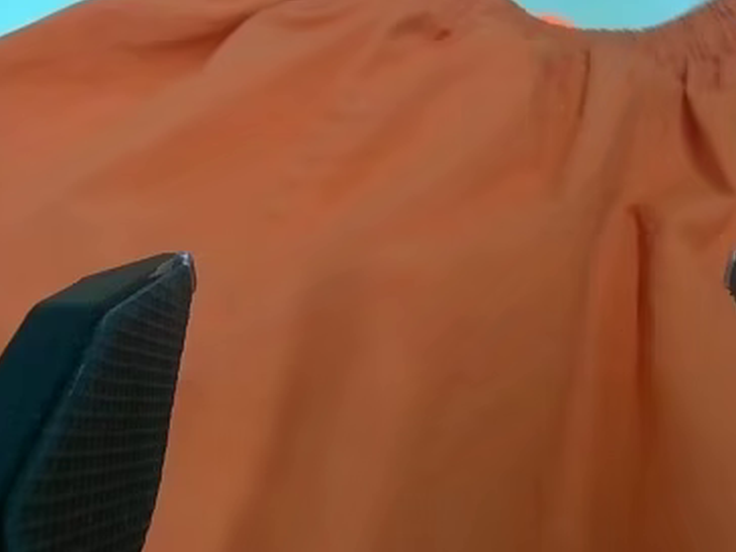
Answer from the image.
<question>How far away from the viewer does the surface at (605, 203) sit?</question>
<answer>22.3 cm</answer>
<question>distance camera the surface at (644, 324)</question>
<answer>20.0 cm</answer>
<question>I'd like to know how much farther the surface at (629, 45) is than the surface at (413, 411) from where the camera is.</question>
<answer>6.6 cm</answer>
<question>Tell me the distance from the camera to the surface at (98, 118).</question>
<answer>28.3 cm</answer>
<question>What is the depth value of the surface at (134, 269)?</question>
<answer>9.6 cm</answer>
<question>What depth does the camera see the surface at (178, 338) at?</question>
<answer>10.0 cm</answer>
